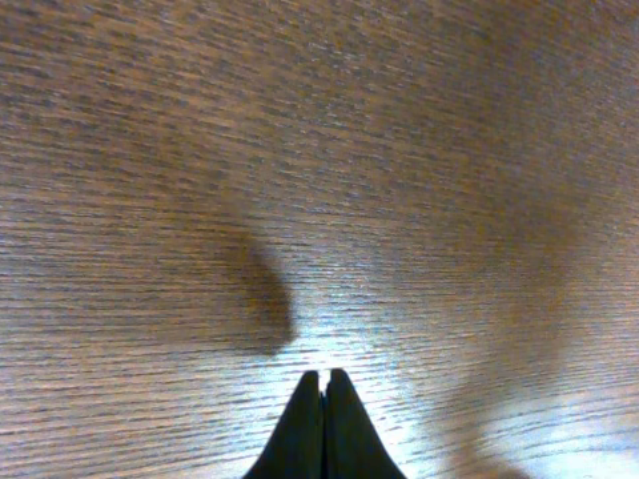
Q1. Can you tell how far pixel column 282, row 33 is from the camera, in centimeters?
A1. 8.2

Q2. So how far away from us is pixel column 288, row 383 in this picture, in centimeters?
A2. 10.8

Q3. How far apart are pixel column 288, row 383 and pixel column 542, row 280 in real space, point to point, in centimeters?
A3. 8.3

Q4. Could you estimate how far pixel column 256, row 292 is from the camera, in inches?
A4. 3.8

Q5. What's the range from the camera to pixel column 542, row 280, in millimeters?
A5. 131

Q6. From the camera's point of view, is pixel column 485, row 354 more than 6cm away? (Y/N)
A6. Y

